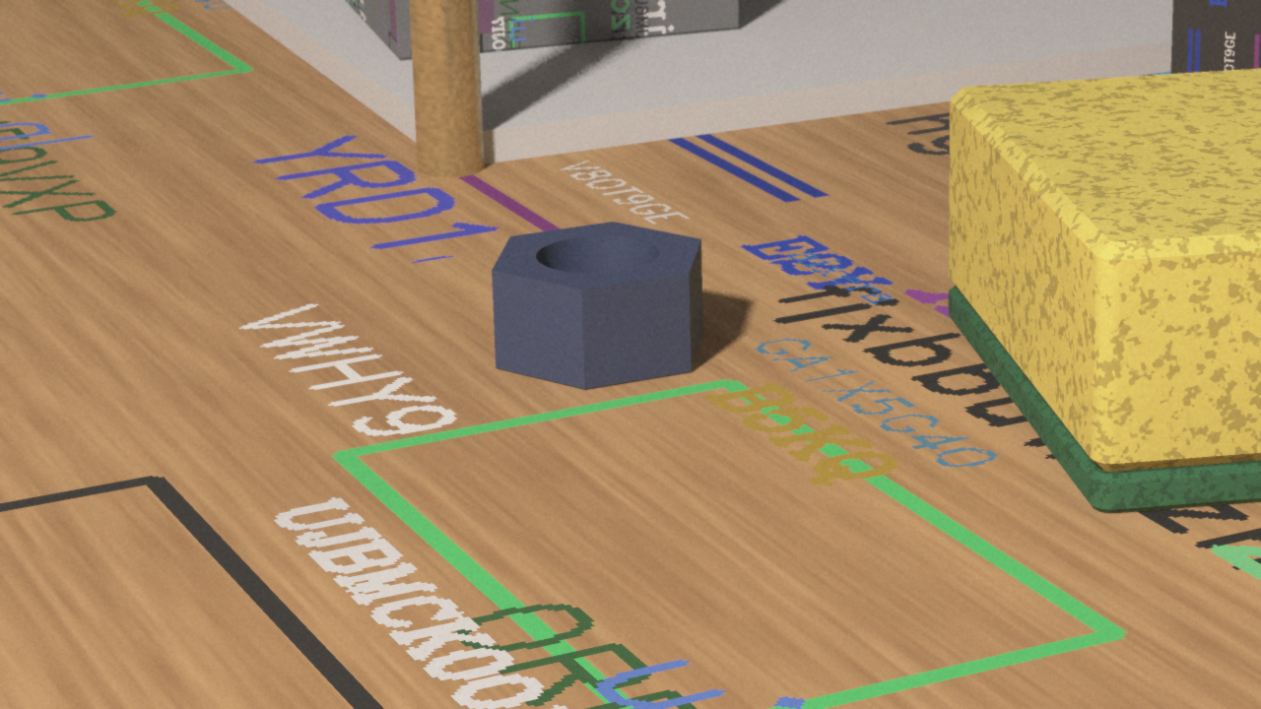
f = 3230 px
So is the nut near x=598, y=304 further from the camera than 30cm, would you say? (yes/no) yes
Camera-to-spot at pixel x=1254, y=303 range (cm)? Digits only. 45.3
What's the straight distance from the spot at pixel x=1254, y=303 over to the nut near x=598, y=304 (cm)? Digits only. 11.0
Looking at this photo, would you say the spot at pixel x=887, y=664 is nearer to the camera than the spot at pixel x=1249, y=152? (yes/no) yes
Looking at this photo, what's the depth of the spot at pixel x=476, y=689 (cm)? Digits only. 41.1
